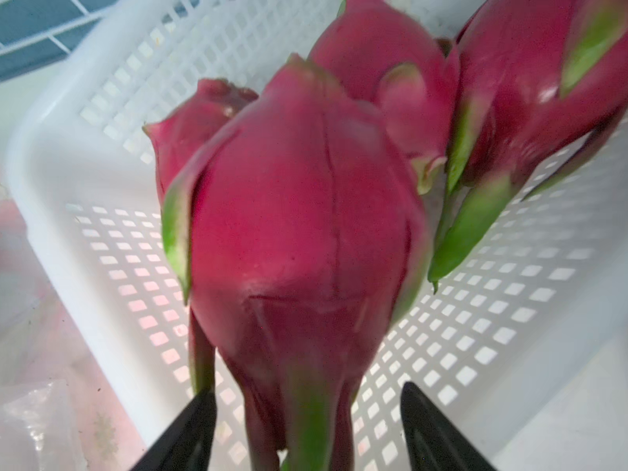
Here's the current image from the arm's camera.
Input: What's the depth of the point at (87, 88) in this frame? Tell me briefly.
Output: Around 16.1 cm.
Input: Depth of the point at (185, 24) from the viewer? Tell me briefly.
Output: It's about 16.2 cm away.
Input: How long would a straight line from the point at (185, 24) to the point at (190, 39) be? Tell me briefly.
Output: 0.9 cm or so.
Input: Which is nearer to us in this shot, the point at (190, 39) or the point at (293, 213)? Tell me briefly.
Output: Looks like the point at (293, 213).
